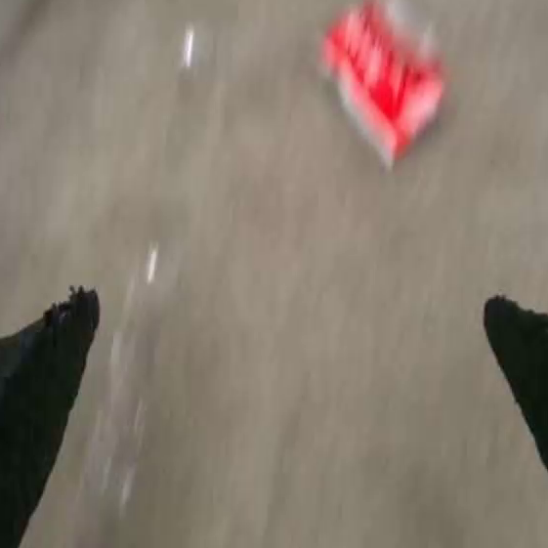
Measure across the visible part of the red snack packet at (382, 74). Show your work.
True size: about 15.4 cm
Opposite edges: (338, 19), (424, 128)
Apparent size = sqrt((424 - 338)^2 + (128 - 19)^2) = 139 px
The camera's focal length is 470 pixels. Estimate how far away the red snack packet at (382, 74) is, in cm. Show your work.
Depth = focal length * true size / apparent size = 470 * 15.4 / 139 = 52.1 cm
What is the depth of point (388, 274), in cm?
43.6
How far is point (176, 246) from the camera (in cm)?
47.9
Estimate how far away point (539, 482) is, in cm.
33.9
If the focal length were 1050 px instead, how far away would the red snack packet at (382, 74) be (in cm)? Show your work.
Depth = focal length * true size / apparent size = 1050 * 15.4 / 139 = 116.3 cm
